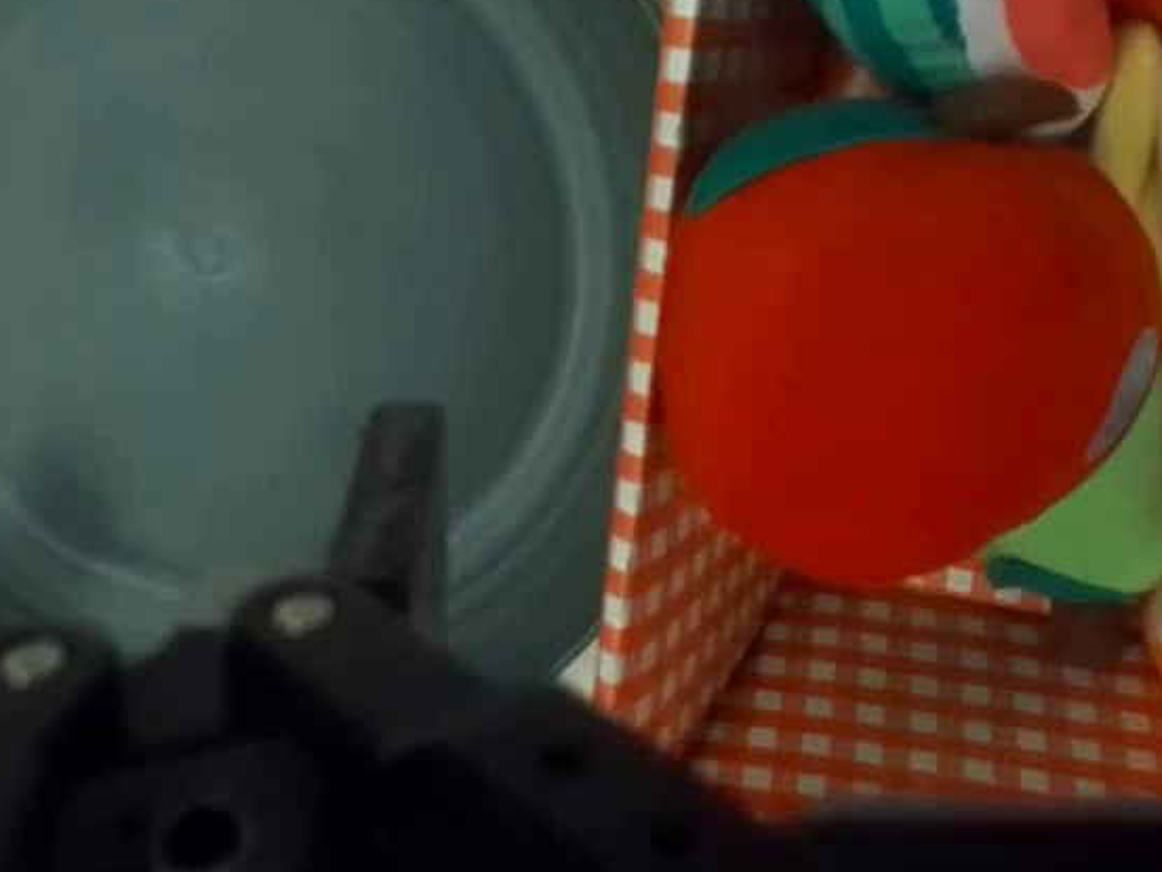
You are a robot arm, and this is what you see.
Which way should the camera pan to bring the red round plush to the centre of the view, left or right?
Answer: Right
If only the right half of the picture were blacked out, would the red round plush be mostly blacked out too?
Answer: Yes
